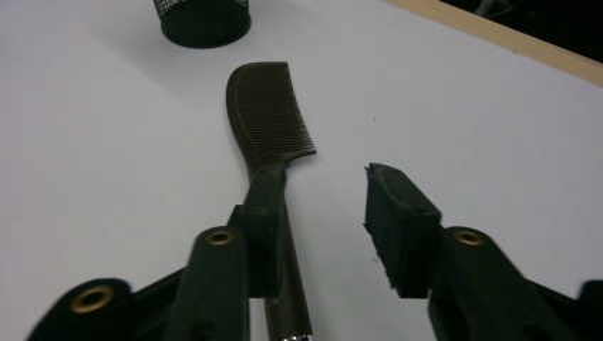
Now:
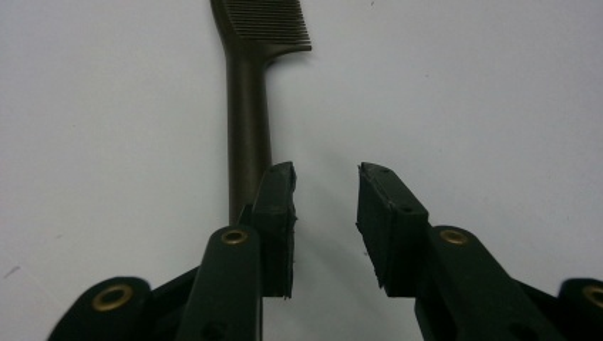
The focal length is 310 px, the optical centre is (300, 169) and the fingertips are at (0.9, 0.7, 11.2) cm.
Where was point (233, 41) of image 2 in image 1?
[252, 154]
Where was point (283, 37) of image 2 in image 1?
[292, 145]
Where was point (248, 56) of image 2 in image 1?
[266, 162]
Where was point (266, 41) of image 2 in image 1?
[279, 150]
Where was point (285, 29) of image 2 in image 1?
[292, 138]
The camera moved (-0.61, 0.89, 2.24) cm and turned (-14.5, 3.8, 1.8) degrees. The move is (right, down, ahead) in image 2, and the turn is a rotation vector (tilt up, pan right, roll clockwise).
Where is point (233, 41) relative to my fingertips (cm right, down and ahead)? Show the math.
Match in image 1: (252, 154)
Lens distortion: small
With the camera's turn undone = (252, 154) rotated by (14.5, -3.8, -1.8) degrees = (226, 74)
Disparity in y = 74 - 41 = 33 px
Pixels from centre = 74 - 169 = -95 px
Depth = (focal length * move down - pixels from centre * move ahead) / disparity = (310 * 0.89 - (-95) * 2.24) / 33 = (275.9 - (-212.8)) / 33 = 488.7 / 33 = 14.8 cm
Right of the camera = (x - centre x) * depth / focal length = (233 - 300) * 14.8 / 310 = -3.2 cm
Down from the camera = (y - centre y) * depth / focal length = (41 - 169) * 14.8 / 310 = -6.1 cm
From the fingertips = (right, down, depth) - fingertips = (-3.2, -6.1, 14.8) - (0.9, 0.7, 11.2) = (-4.1, -6.8, 3.6) cm
Would closing now pinch that exact spot? no
